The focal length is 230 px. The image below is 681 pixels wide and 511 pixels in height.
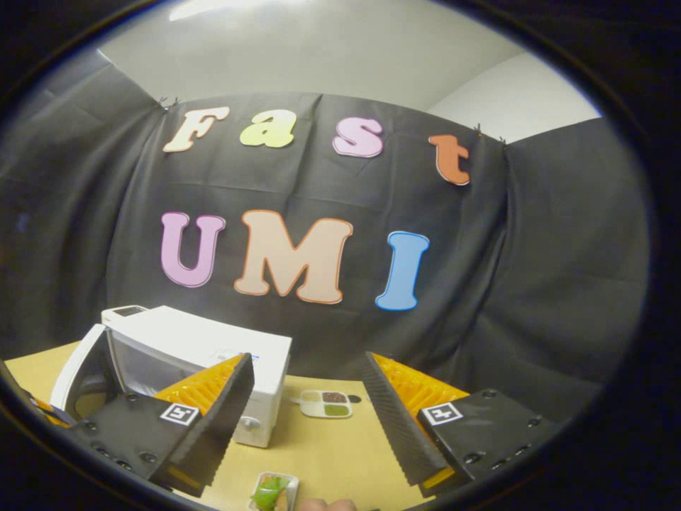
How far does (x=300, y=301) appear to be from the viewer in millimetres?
770

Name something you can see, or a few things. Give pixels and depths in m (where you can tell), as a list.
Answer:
- divided dish (327, 404): 0.591 m
- sandwich (272, 490)
- microwave (196, 344): 0.403 m

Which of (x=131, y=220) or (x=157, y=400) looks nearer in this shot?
(x=157, y=400)

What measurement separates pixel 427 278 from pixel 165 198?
1129 mm

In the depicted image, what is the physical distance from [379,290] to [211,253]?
63.3 cm

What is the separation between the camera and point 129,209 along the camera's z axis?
0.68m

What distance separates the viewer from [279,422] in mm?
459

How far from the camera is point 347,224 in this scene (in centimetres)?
79.1

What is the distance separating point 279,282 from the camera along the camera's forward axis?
754mm

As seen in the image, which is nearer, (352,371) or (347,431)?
(347,431)

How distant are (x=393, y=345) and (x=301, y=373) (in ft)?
1.25

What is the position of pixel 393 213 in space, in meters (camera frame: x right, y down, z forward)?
(0.196, -0.175, 0.808)

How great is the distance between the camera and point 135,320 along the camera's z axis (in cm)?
37.9

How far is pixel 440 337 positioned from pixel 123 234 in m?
1.50

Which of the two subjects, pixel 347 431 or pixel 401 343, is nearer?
pixel 347 431

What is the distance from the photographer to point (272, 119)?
77.4 centimetres

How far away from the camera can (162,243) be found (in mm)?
711

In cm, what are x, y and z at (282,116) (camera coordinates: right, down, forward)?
(-22.1, -67.2, 77.5)
